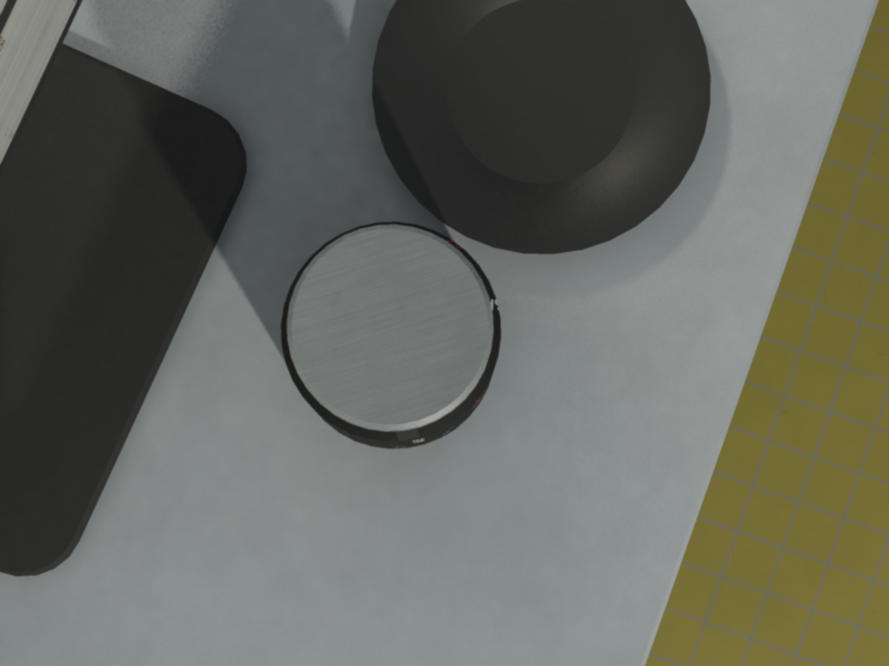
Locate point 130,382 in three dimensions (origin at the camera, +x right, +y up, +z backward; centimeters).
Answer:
(-13.6, -2.2, -106.6)

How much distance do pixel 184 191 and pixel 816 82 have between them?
11.06 inches

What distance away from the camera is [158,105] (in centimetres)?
107.7

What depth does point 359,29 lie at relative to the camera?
1090 mm

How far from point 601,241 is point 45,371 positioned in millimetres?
246

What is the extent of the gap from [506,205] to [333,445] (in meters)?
0.129

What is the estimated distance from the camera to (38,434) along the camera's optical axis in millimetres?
1064

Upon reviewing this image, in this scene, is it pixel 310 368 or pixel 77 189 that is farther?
pixel 77 189

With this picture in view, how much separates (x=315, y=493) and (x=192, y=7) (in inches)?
8.71

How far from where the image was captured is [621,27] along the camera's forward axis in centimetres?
108.4

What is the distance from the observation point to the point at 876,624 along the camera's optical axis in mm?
1848

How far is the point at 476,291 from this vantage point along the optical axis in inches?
38.09

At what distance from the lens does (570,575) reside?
42.10 inches

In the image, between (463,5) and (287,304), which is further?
(463,5)

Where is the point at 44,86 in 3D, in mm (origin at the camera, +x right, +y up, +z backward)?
(-174, 107, -1077)

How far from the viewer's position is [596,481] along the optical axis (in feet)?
3.520
